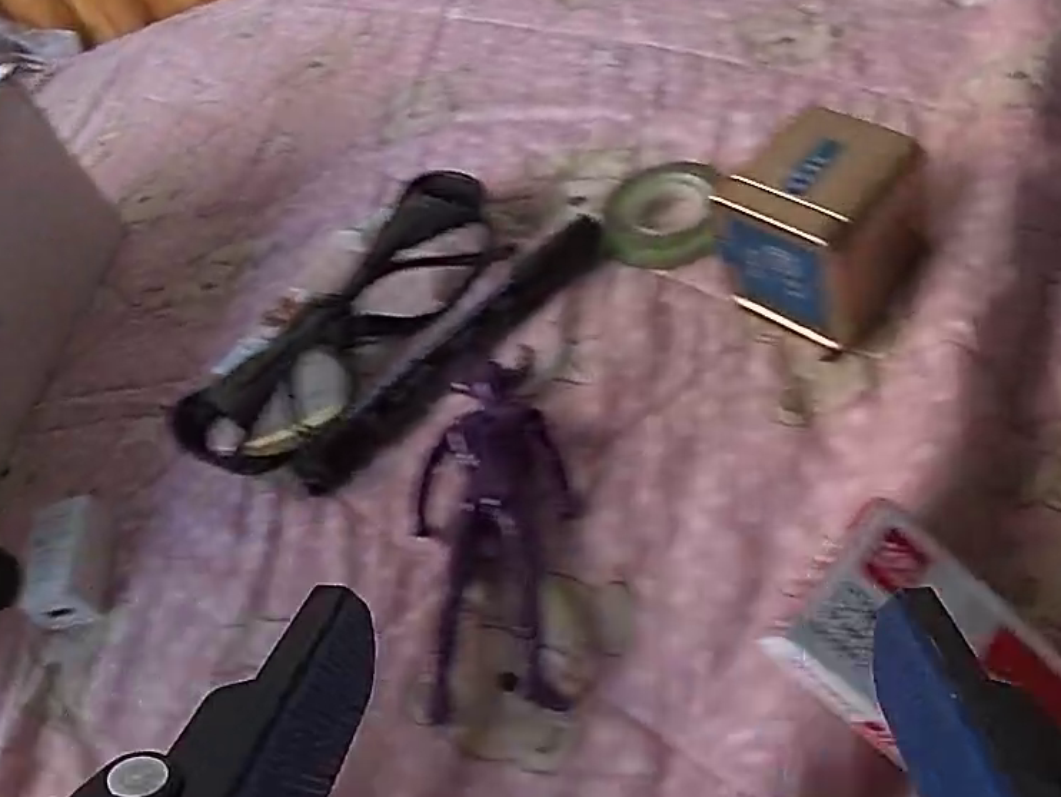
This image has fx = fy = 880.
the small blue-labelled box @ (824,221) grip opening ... 6.0 cm
